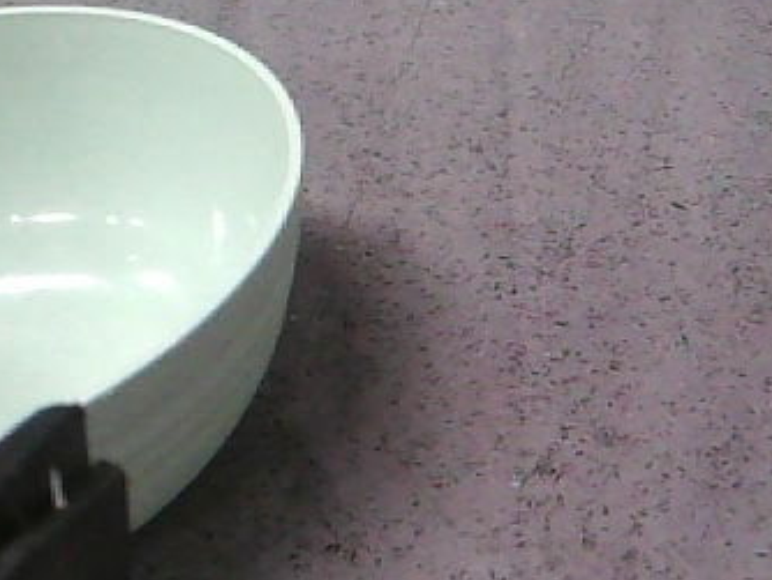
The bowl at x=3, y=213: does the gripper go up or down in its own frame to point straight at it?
Down.
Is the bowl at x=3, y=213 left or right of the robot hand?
Left.
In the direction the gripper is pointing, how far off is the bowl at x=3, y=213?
9.9 in.
